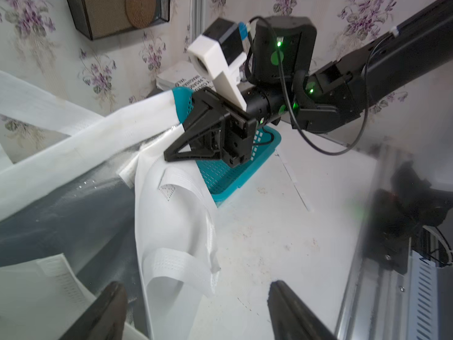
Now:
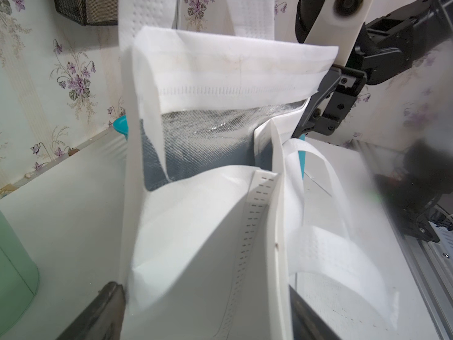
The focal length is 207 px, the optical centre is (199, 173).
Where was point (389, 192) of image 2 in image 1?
[378, 211]
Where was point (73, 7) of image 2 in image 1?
[83, 28]
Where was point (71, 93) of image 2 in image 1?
[95, 88]
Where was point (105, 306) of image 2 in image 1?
on the gripper
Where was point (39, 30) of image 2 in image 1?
[67, 43]
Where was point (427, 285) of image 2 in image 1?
[356, 308]
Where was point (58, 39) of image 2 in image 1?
[82, 47]
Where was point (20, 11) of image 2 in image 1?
[52, 32]
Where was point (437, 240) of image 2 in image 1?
[402, 272]
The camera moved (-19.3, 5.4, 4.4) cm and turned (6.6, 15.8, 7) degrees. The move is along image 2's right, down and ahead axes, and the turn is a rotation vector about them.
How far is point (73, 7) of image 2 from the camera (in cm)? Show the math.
Same point in image 1: (83, 28)
Lens distortion: small, but non-square pixels can throw off triangulation
Depth by eye ~ 35.7 cm
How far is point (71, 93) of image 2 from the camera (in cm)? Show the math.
Same point in image 1: (95, 88)
Lens distortion: small, but non-square pixels can throw off triangulation
Depth by eye ~ 48.4 cm
